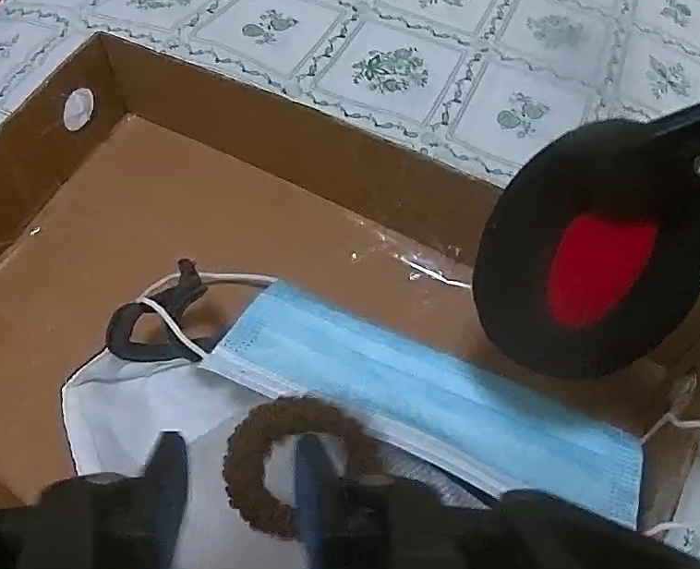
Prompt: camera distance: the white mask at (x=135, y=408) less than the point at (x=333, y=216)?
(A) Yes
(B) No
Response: A

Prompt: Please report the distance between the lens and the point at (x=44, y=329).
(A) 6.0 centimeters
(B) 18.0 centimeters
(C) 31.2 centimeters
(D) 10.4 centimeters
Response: C

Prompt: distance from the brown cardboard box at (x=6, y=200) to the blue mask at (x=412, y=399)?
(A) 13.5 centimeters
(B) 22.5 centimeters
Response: B

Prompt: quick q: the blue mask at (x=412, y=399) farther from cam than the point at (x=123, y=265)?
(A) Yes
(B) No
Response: B

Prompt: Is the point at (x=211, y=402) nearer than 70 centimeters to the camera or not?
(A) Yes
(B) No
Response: A

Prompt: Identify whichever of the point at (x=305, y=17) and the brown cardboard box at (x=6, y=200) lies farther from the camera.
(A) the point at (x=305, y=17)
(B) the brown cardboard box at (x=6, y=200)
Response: A

